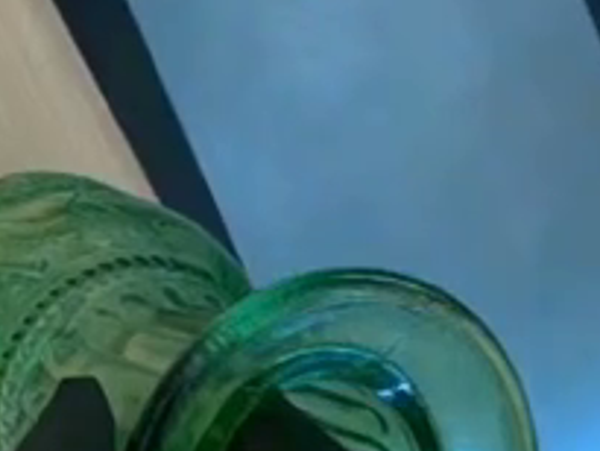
1. is the camera less than 0.41 feet away from point (68, 443)
[1] No
[2] Yes
2
2. Distance of point (542, 191) from the lens?
[1] 3.9 feet
[2] 5.6 feet
[3] 2.8 feet
2
3. How far into the scene is point (481, 136), counting from the camera?
[1] 8.9 feet
[2] 5.4 feet
[3] 3.3 feet
[4] 14.7 feet
2
4. Camera distance of point (182, 294)?
[1] 0.4 feet
[2] 0.2 feet
1
5. need distance point (229, 200) to point (481, 136)
[1] 3.0 feet
[2] 1.5 feet
2
6. Tell me how far into the scene point (466, 229) sits, measured from the camera.
[1] 5.3 feet
[2] 3.4 feet
[3] 13.4 feet
[4] 8.4 feet
1
7. What's the depth of point (229, 200) in this frame?
[1] 2.0 feet
[2] 3.0 feet
[3] 4.5 feet
3
